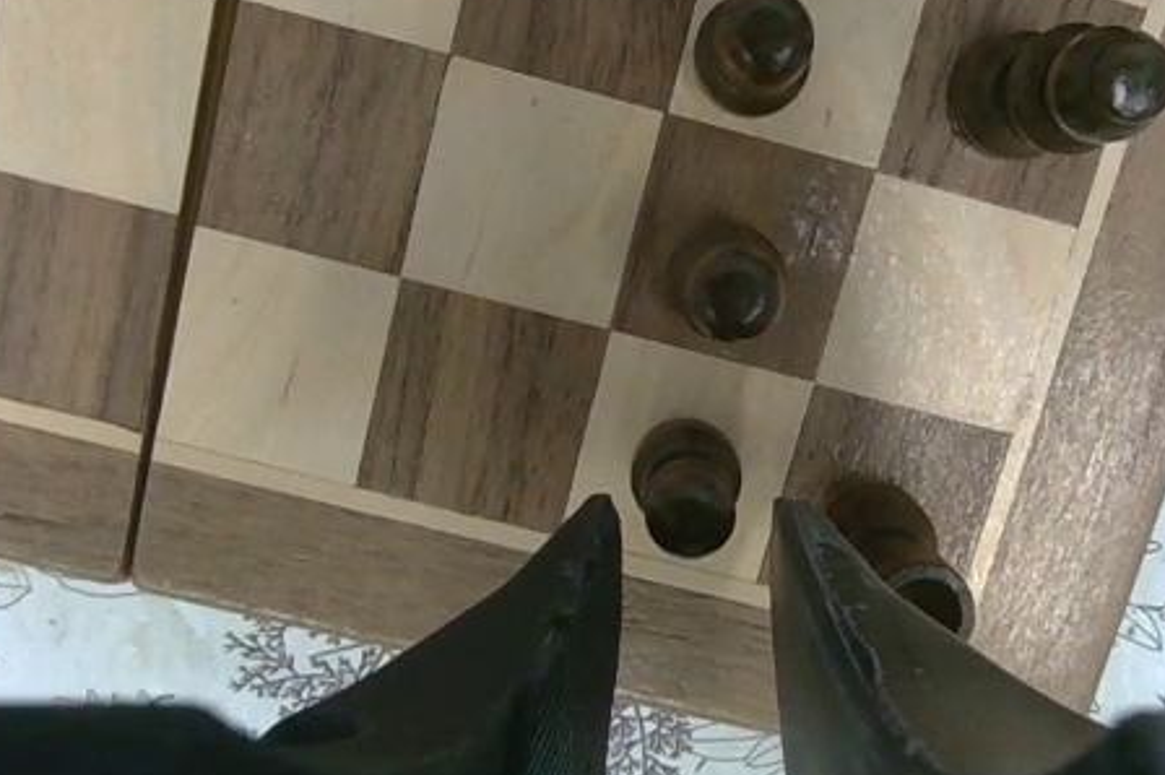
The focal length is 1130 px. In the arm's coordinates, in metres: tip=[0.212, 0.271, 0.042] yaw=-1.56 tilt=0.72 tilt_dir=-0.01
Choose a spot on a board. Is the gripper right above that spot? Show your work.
Board: at (477, 157)
Going straight down, the gripper lands at: (699, 528)
Error right in the image ≈ -0.029 m
Error up in the image ≈ 0.049 m
Image right, in the arm's axes = (cos(yaw), sin(yaw)) = (cos(-1.56), sin(-1.56)) = (0.011, -1.000)
Image up, in the arm's axes = (-sin(yaw), cos(yaw)) = (1.000, 0.011)
Move = error right * image right + error up * image up = -0.029 * (0.011, -1.000) + 0.049 * (1.000, 0.011) = (0.049, 0.030) m
New position = tip + move = (0.212, 0.271) + (0.049, 0.030) = (0.261, 0.301) m
Length of the move = sqrt(0.049^2 + 0.030^2) = 0.057 m
Lined up (within 0.02 m)? 0.057 >= 0.02, so no
